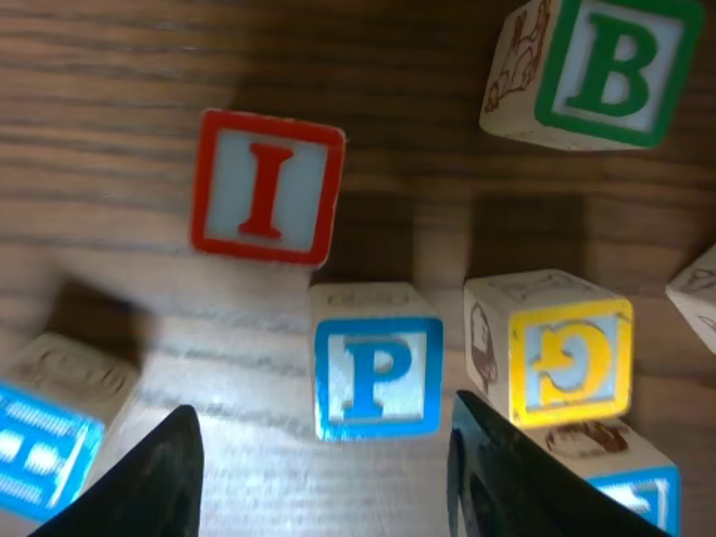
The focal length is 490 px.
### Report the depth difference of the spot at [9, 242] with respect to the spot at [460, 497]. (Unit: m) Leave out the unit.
0.027

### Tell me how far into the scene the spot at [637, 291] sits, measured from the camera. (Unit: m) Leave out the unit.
0.153

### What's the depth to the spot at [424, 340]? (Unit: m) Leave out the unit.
0.113

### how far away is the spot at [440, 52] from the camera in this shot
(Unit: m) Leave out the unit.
0.129

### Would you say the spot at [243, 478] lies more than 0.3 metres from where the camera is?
No

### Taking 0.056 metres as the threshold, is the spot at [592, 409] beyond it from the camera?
Yes

